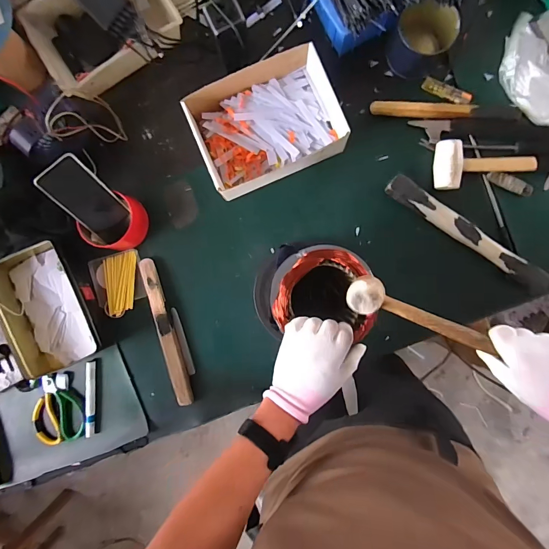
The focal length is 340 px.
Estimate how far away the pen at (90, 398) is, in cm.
65.0
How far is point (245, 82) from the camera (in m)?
0.567
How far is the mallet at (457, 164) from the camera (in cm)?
59.7
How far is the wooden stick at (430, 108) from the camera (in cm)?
61.5
